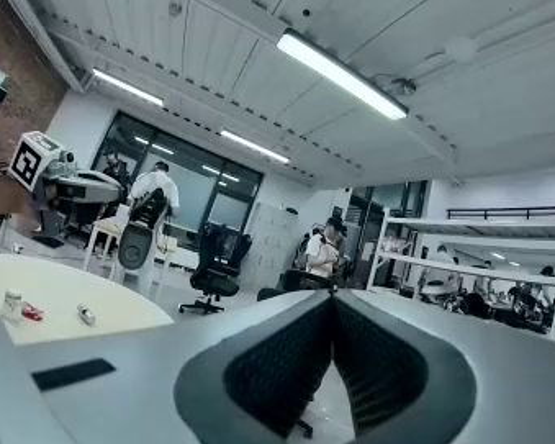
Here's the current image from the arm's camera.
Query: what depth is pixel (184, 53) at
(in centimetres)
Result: 254.9 centimetres
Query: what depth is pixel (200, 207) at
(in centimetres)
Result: 559.8 centimetres
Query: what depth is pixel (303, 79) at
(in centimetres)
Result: 234.5 centimetres
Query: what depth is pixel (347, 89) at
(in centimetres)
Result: 169.7 centimetres
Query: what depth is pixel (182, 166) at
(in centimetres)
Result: 537.6 centimetres
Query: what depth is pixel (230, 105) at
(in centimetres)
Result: 350.5 centimetres
